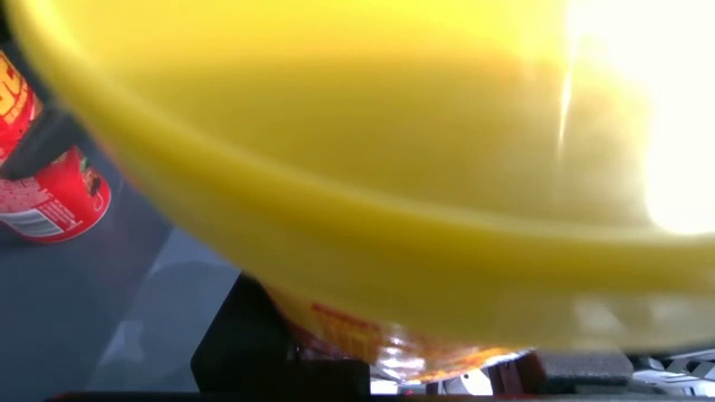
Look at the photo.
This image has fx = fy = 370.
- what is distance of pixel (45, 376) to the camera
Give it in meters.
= 0.220
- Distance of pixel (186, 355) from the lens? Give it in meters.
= 0.238
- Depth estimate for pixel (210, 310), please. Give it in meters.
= 0.255
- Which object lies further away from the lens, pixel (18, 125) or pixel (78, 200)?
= pixel (78, 200)
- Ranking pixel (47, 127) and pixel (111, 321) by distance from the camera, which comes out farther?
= pixel (111, 321)
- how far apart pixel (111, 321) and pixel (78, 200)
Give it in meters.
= 0.085
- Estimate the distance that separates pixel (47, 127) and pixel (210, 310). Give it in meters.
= 0.146
